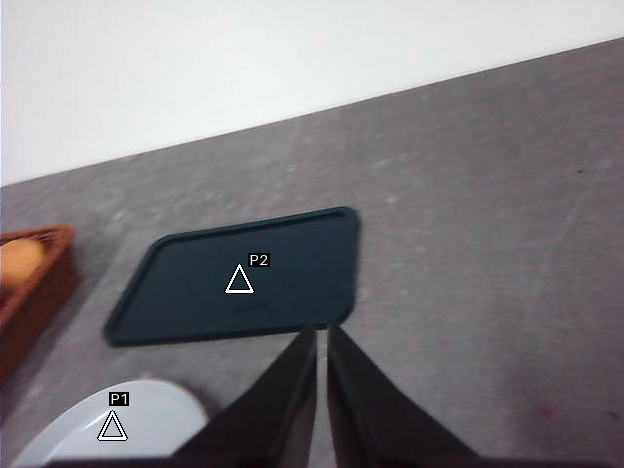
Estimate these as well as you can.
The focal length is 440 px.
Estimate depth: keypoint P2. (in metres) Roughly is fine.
Around 0.46 m

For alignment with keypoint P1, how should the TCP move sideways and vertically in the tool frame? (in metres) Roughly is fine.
0.17 m left, 0.21 m down

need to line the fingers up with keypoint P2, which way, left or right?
Left

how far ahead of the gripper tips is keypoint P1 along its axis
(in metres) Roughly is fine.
Around 0.18 m

